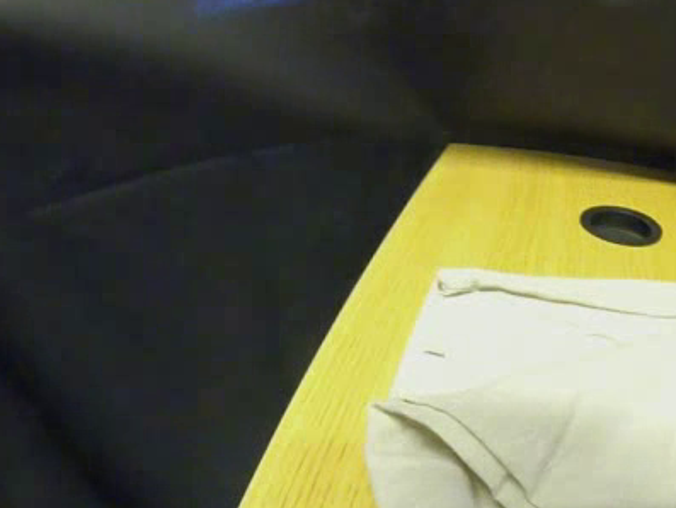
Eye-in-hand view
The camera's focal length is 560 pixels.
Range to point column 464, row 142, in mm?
Looks like 443 mm.
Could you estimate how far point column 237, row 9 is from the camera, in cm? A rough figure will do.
The camera is 38 cm from point column 237, row 9.
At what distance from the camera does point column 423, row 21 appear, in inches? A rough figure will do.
About 15 in from the camera.
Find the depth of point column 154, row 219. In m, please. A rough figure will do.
Depth: 0.45 m.
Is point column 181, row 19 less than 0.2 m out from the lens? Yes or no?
no
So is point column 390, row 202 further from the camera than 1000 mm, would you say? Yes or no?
no
